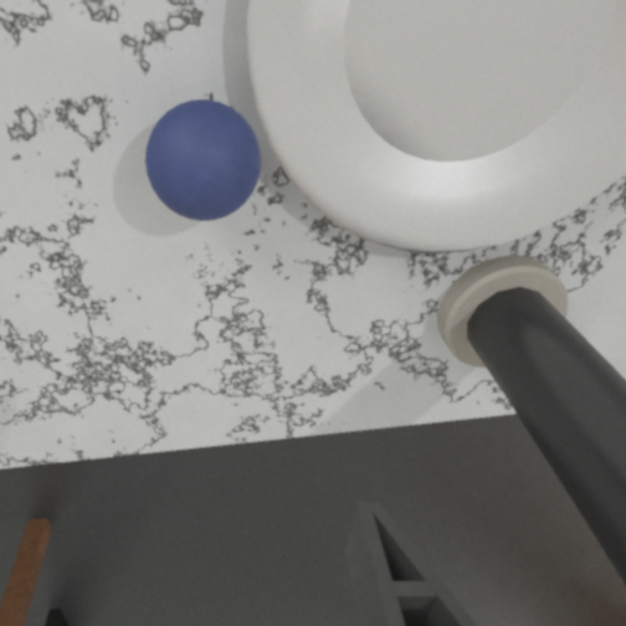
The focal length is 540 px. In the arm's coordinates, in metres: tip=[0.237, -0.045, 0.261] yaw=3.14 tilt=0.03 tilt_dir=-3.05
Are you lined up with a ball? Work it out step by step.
Ball: at (203, 159)
Going straight down, the gripper lands at: (196, 173)
Offset right in the image ≈ 0.004 m
Offset up in the image ≈ 0.007 m
Image right, in the arm's axes = (cos(yaw), sin(yaw)) = (cos(3.14), sin(3.14)) = (-1.000, 0.002)
Image up, in the arm's axes = (-sin(yaw), cos(yaw)) = (-0.002, -1.000)
Move = offset right × image right + offset up × image up = 0.004 × (-1.000, 0.002) + 0.007 × (-0.002, -1.000) = (-0.004, -0.007) m
Goal = tip + move = (0.237, -0.045) + (-0.004, -0.007) = (0.233, -0.052) m
Length of the move = √((-0.004)² + (-0.007)²) = 0.008 m
Lined up (within 0.02 m)? 0.008 < 0.02, so yes
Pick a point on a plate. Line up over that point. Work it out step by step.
Plate: at (461, 108)
Going straight down, the gripper lands at: (196, 173)
Offset right in the image ≈ 0.160 m
Offset up in the image ≈ 0.020 m
Image right, in the arm's axes = (cos(yaw), sin(yaw)) = (cos(3.14), sin(3.14)) = (-1.000, 0.002)
Image up, in the arm's axes = (-sin(yaw), cos(yaw)) = (-0.002, -1.000)
Move = offset right × image right + offset up × image up = 0.160 × (-1.000, 0.002) + 0.020 × (-0.002, -1.000) = (-0.160, -0.020) m
Goal = tip + move = (0.237, -0.045) + (-0.160, -0.020) = (0.077, -0.065) m
Length of the move = √((-0.160)² + (-0.020)²) = 0.161 m
Already lined up (within 0.02 m)? 0.161 ≥ 0.02, so no
